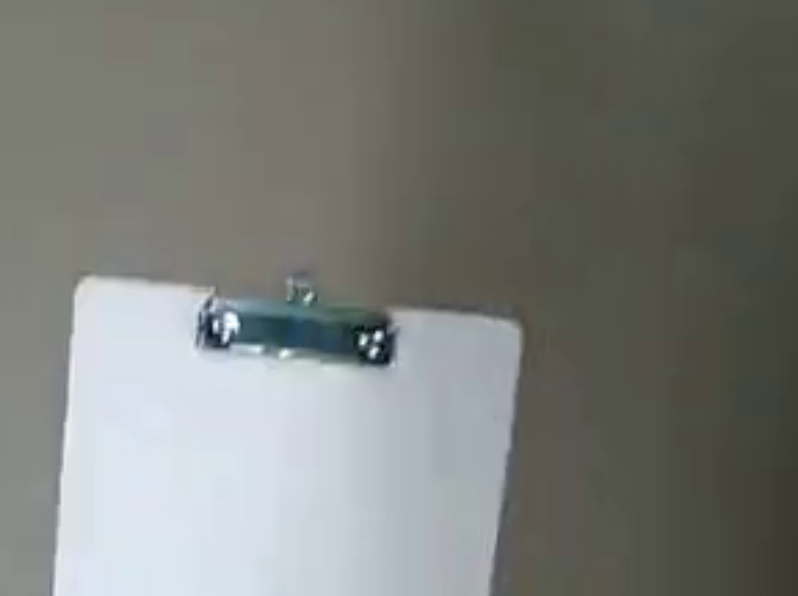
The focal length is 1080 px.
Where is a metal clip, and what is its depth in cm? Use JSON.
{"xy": [280, 326], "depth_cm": 52.8}
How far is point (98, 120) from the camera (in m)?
0.516
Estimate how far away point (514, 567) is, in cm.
54.7
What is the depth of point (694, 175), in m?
0.522
